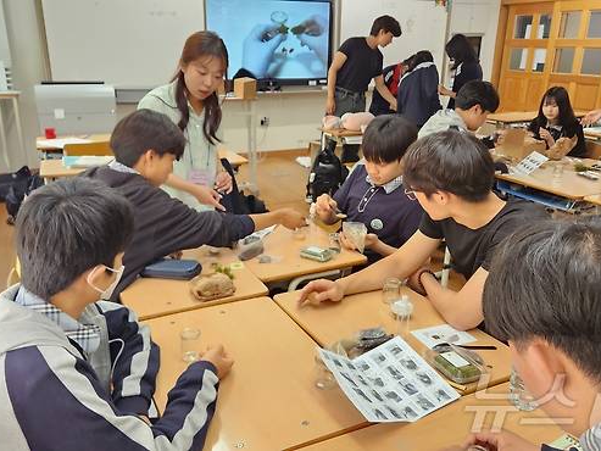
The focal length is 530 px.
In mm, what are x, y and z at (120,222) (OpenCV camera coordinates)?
(-376, -6, 1089)

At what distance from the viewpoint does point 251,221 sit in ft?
7.35

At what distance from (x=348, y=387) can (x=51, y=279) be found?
2.25 ft

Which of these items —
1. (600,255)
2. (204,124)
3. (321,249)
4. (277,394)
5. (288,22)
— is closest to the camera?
(600,255)

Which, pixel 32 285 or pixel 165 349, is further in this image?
pixel 165 349

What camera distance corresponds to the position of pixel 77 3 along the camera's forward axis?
5.74 metres

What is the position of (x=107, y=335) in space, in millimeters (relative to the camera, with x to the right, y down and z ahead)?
(-500, 286, 1356)

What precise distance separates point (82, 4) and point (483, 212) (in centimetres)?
556

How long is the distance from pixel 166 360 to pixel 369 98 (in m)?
6.78

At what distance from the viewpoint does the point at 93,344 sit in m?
1.17

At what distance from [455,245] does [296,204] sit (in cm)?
360

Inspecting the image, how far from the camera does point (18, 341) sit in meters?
0.92

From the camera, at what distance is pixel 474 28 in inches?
334

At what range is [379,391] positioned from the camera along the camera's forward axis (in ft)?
4.20

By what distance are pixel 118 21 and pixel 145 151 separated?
4.68 m

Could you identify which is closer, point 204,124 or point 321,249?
point 321,249

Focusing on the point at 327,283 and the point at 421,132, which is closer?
the point at 327,283

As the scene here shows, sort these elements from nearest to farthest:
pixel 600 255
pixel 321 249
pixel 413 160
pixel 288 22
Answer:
pixel 600 255 → pixel 413 160 → pixel 321 249 → pixel 288 22

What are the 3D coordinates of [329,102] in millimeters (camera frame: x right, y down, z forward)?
(345, -1446, 6210)

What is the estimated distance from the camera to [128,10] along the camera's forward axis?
5.99m

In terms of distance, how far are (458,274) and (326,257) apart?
0.54 m

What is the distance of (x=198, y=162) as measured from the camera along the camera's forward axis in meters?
2.79

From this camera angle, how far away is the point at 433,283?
1.82 metres
